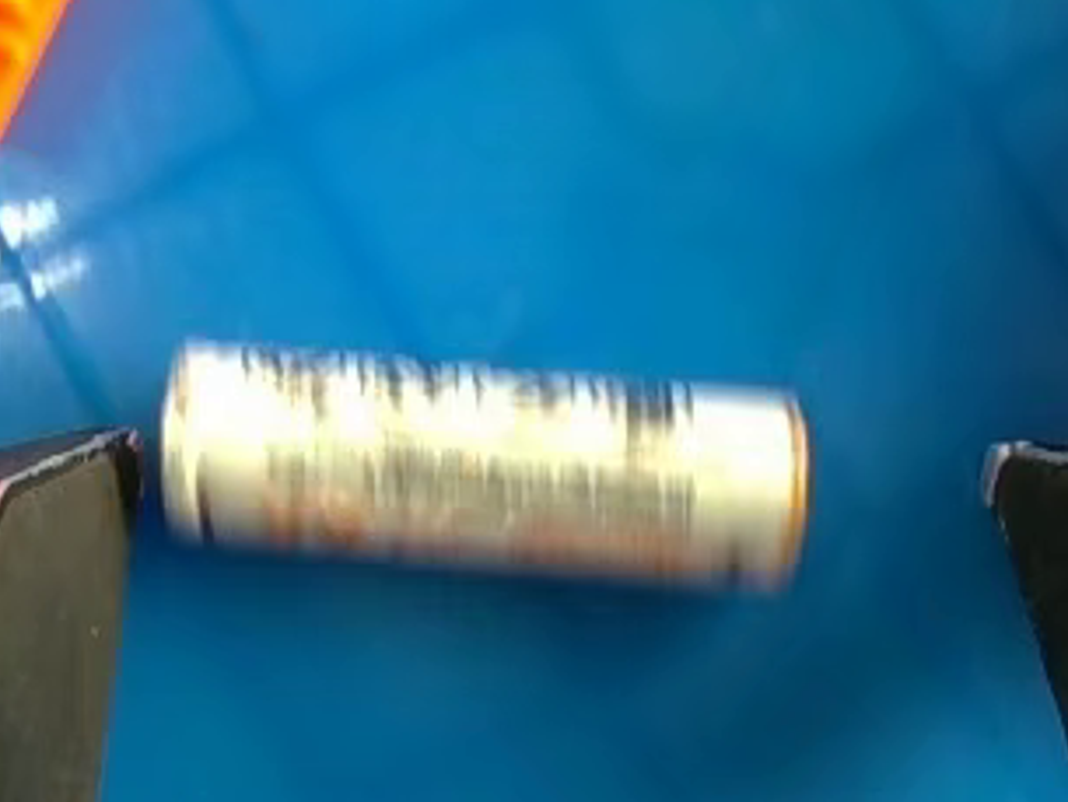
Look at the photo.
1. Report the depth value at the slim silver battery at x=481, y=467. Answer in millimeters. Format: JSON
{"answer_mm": 99}
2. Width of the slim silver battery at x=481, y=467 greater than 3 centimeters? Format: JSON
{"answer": false}
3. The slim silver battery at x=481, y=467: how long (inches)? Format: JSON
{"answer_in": 2}
